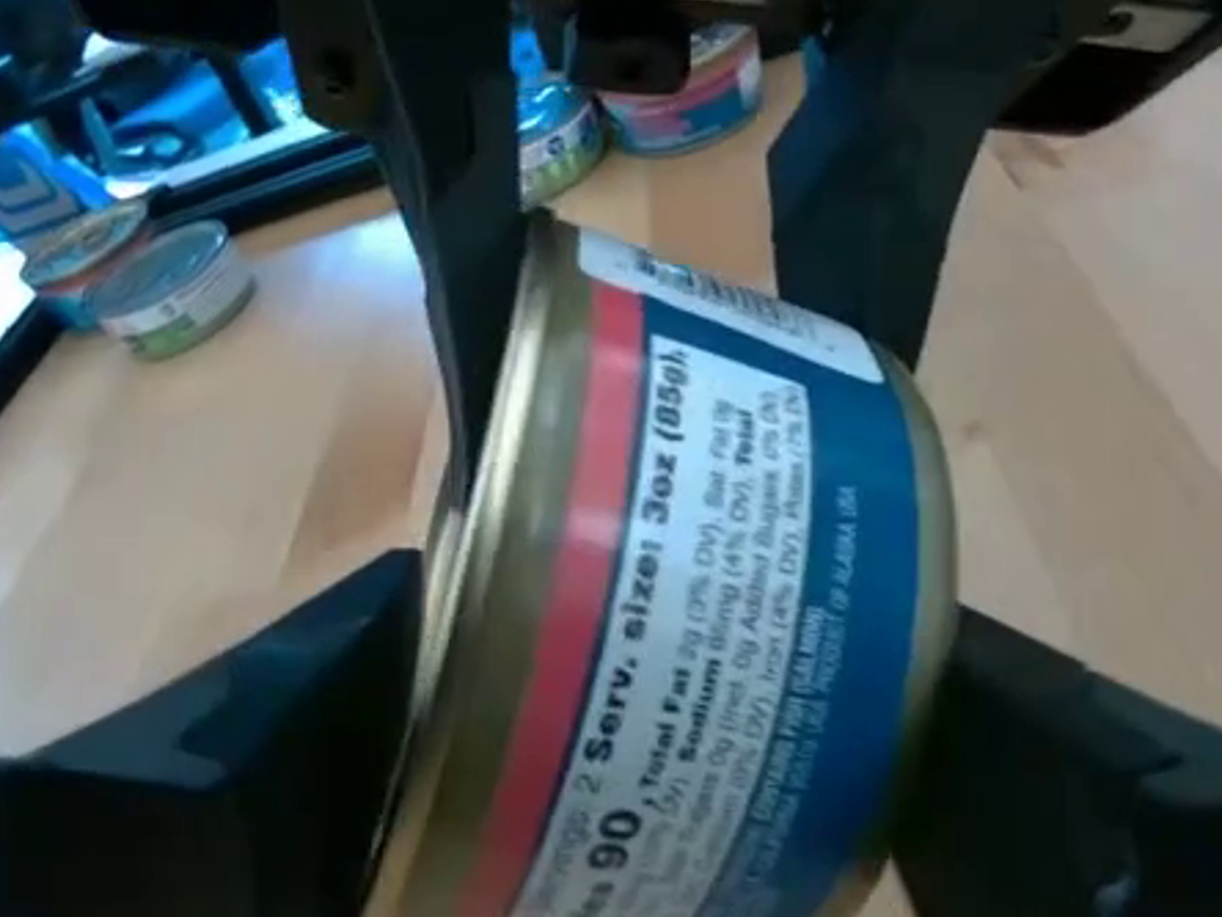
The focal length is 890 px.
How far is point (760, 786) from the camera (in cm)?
7.5
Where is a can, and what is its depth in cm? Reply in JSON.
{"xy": [661, 125], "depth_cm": 42.4}
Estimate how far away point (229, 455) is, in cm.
37.9
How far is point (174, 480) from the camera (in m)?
0.379
